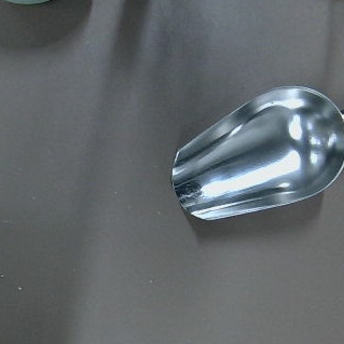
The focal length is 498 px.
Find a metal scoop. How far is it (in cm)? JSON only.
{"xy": [263, 153], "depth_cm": 43.2}
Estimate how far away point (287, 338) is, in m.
0.441
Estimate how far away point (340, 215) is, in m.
0.450
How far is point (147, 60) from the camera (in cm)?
46.8
